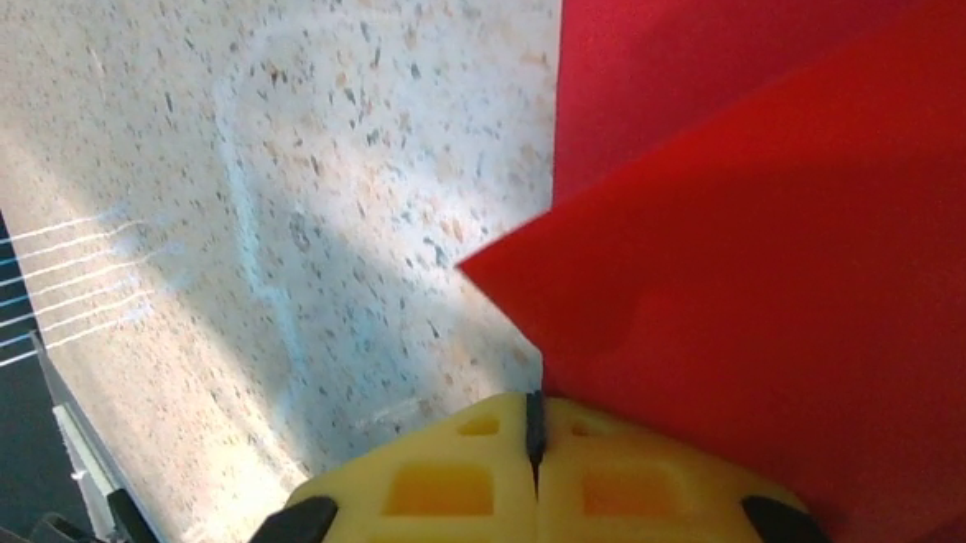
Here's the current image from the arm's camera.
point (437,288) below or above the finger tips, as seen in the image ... above
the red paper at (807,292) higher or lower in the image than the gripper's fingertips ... higher
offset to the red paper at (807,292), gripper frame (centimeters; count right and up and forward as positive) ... [2.5, 3.7, -1.8]
